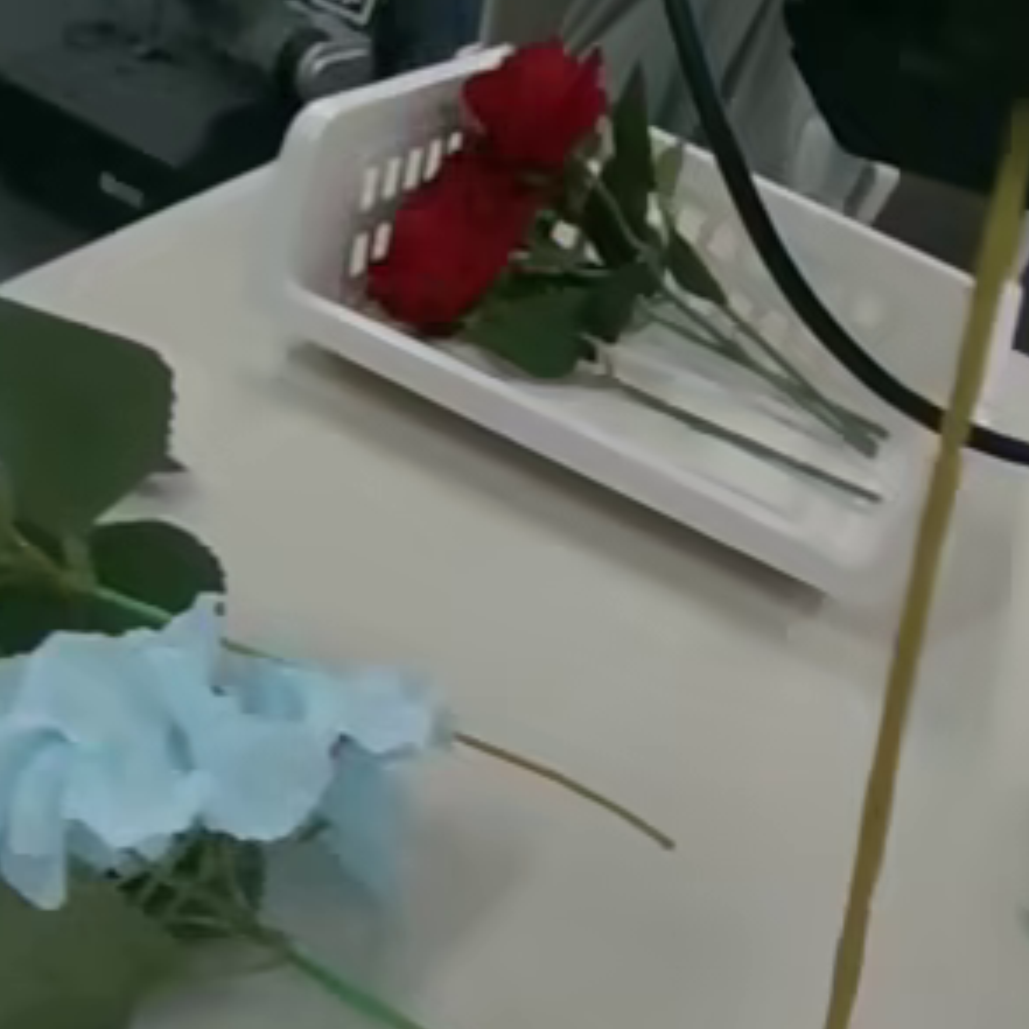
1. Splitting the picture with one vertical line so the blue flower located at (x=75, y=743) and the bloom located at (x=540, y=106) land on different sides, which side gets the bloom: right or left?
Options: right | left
right
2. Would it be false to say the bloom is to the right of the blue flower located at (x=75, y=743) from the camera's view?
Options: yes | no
no
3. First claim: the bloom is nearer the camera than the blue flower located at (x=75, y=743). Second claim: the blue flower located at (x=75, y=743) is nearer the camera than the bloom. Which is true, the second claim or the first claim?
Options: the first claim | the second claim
the second claim
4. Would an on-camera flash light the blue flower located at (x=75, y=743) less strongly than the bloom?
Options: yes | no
no
